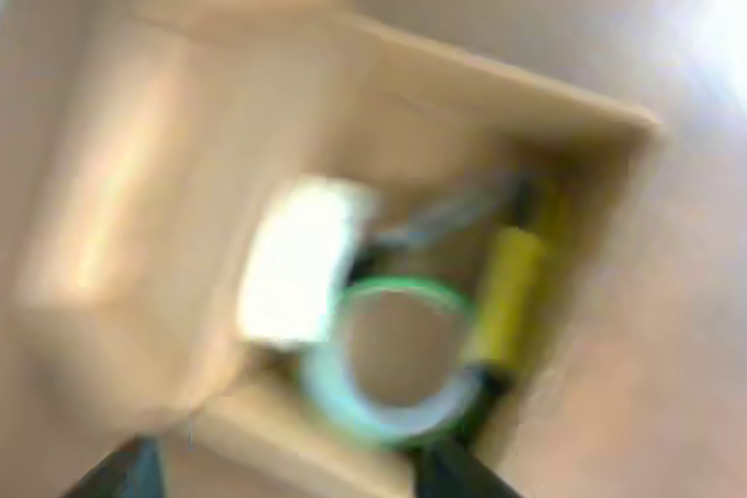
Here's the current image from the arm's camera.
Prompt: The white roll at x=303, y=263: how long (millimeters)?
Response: around 93 mm

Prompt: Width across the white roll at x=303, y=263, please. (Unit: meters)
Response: around 0.052 m

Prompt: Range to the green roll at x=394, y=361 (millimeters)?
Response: around 346 mm

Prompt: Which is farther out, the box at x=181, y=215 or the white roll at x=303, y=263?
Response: the box

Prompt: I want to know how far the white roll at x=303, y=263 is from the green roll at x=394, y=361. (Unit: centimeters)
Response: around 9.6 cm

